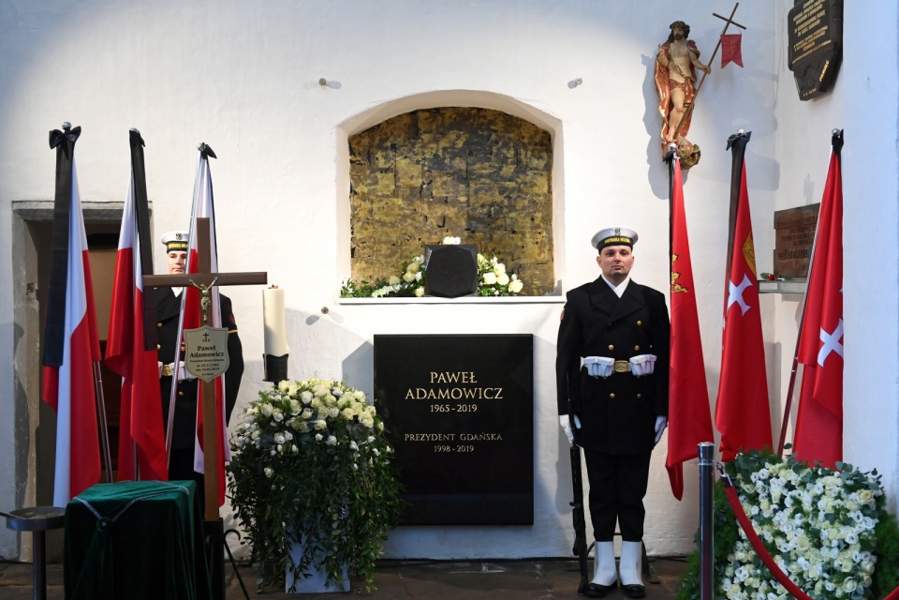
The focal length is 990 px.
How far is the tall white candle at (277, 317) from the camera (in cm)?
468.0
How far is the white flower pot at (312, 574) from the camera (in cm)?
466.4
